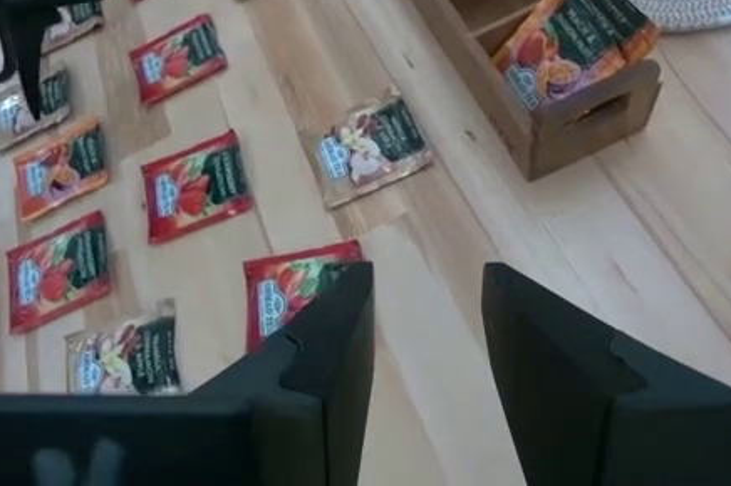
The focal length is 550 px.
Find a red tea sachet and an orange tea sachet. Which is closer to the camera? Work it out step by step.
Red tea sachet: at (57, 267), depth ≈ 37.5 cm
Orange tea sachet: at (61, 170), depth ≈ 41.7 cm
Depths: 37.5 < 41.7
Answer: red tea sachet
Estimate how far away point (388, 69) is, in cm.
39.4
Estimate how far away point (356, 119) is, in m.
0.377
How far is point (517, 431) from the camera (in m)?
0.087
